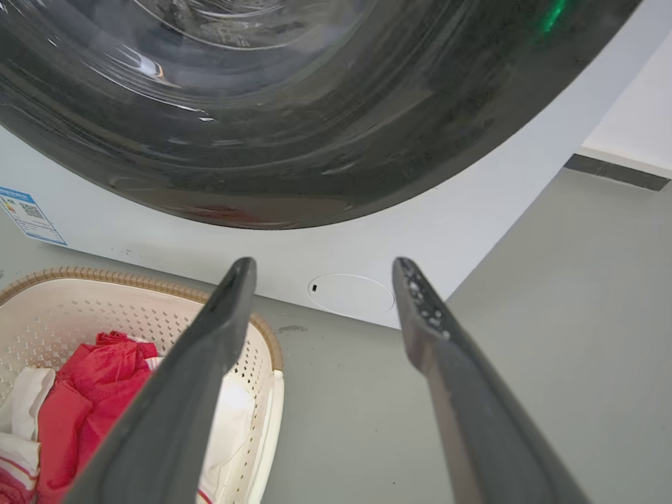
depth of the surface at (133, 301) (inches): 14.5
distance camera to the surface at (563, 386) (inches): 20.0
nearer item, the surface at (370, 38) vs the surface at (87, 282): surface at (370, 38)
distance from camera to the surface at (423, 60) (inches): 7.3
the surface at (426, 212) depth value (inches): 12.0
